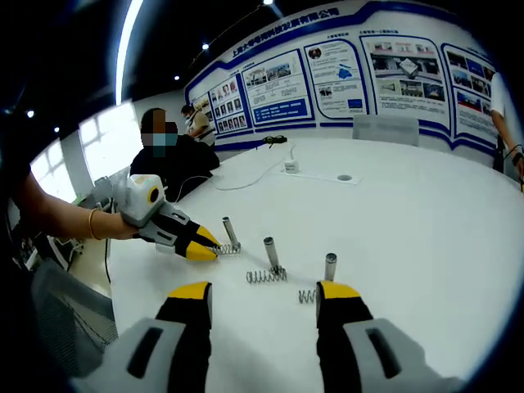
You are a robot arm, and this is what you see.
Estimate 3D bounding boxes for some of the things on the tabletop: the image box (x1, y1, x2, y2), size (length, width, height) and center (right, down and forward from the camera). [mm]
1. metal rod: [324, 253, 337, 281]; [10, 8, 58]; [73, 85, 161] mm
2. metal rod: [264, 237, 280, 270]; [10, 8, 57]; [14, 77, 207] mm

